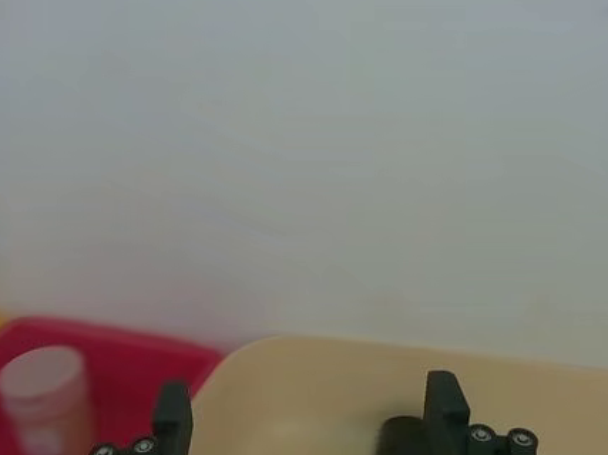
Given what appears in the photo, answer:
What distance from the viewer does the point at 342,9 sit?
29.4cm

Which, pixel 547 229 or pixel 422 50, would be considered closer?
pixel 422 50

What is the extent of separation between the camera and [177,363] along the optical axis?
379mm

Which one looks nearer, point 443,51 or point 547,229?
point 443,51

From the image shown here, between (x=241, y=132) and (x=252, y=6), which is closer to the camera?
(x=252, y=6)

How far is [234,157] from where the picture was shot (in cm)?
34.6

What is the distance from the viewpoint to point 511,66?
0.28m

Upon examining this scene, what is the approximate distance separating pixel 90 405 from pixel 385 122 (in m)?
0.26

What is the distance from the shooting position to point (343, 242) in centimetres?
35.1

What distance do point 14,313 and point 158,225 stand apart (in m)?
0.17

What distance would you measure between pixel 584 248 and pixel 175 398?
0.816 feet

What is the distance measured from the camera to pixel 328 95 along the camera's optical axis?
1.035 feet

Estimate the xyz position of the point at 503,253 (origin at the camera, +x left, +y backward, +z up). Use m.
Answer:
(-0.115, -0.327, -0.016)

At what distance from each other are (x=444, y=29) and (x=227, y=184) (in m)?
0.15

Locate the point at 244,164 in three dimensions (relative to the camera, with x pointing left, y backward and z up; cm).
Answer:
(3.7, -34.6, 3.8)

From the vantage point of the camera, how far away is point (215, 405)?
0.34 metres

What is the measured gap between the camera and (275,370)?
0.38 m

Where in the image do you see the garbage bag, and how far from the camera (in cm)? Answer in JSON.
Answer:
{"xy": [402, 452], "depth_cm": 34.0}
